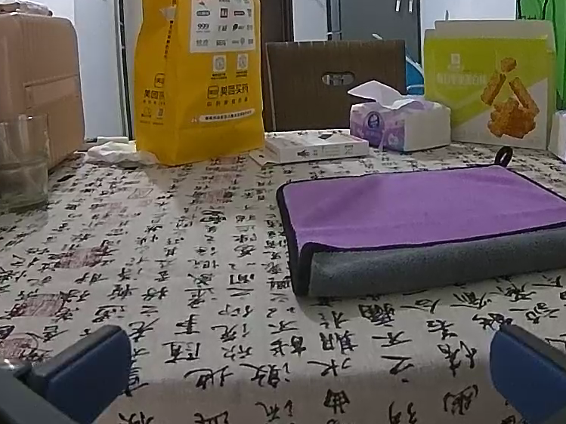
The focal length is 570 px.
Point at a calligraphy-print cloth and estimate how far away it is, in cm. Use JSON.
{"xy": [254, 382], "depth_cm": 27.1}
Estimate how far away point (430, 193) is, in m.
0.574
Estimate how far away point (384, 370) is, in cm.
27.4
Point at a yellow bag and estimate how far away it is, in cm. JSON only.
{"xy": [199, 35], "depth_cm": 73.5}
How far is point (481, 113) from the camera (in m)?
0.834
